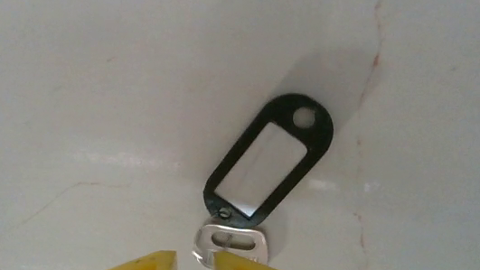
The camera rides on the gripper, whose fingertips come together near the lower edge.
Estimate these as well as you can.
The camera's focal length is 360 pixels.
Q: In its own camera frame, must the tool tip rise or drop to point straight at the keys?
A: Up
Q: What is the lateral distance, with direction, from the gripper tips to the keys? Round it.
A: Right 2 centimetres
Q: Estimate how far from the lens the keys is. Round it.
A: Around 11 centimetres
